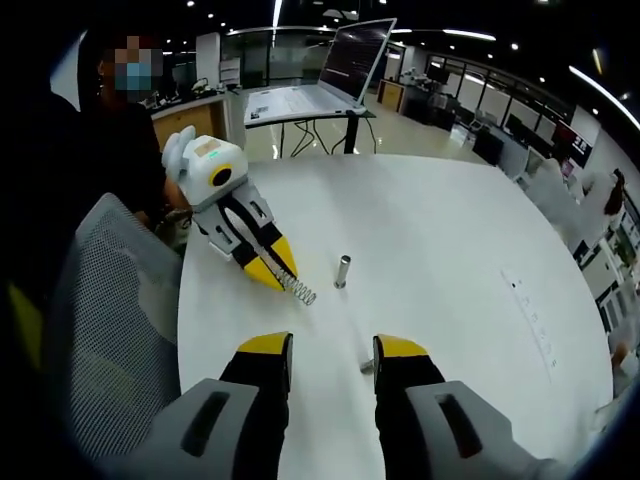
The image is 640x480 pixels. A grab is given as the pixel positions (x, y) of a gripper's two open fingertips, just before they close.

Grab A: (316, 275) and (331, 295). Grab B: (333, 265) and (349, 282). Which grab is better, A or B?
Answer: B

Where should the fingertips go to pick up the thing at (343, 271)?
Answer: [[329, 270], [354, 275]]

